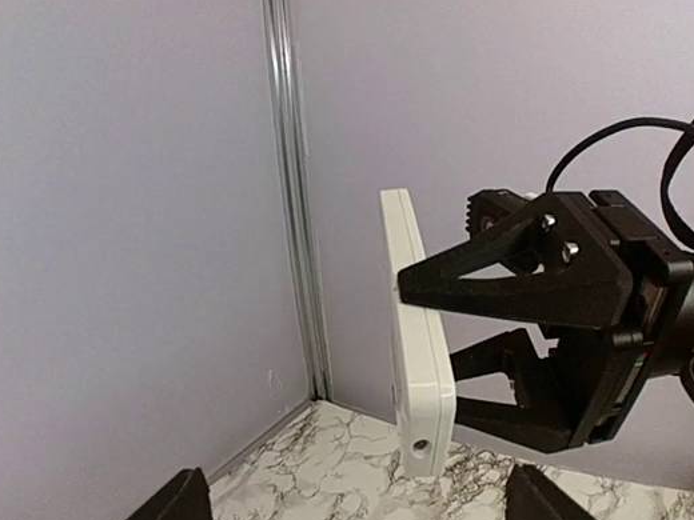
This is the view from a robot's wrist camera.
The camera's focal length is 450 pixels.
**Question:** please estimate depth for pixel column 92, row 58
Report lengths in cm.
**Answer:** Approximately 43.5 cm.

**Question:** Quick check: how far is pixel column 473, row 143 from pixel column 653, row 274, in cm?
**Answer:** Straight line: 46.2 cm.

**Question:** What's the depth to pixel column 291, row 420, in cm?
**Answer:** Looks like 76.4 cm.

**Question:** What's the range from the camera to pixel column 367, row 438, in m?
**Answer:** Approximately 0.701 m.

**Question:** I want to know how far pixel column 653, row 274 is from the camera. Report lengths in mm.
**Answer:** About 132 mm from the camera.

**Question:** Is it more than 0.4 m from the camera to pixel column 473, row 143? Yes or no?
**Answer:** yes

